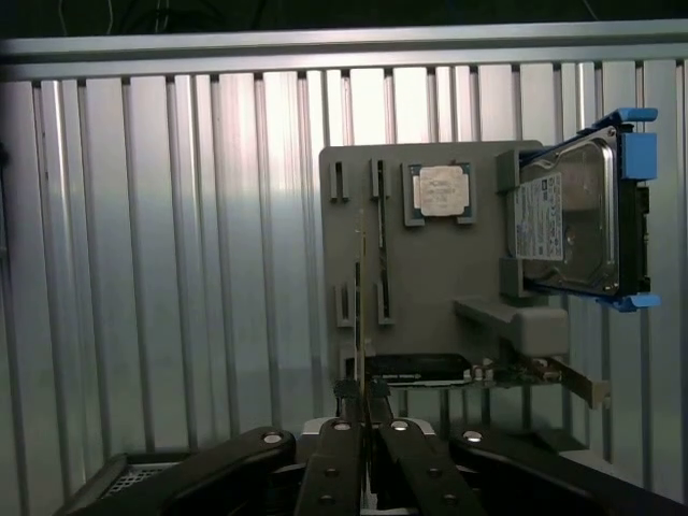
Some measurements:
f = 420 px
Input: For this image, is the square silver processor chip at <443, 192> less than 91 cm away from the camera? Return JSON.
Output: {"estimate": true}
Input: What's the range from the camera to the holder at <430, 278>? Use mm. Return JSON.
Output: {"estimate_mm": 387}
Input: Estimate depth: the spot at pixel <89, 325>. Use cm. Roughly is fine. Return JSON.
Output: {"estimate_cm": 39}
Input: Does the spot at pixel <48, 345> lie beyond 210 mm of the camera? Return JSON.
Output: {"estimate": true}
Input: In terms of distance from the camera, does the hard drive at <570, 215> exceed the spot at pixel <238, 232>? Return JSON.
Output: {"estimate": false}
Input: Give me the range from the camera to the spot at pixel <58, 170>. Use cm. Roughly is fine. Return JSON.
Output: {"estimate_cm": 38}
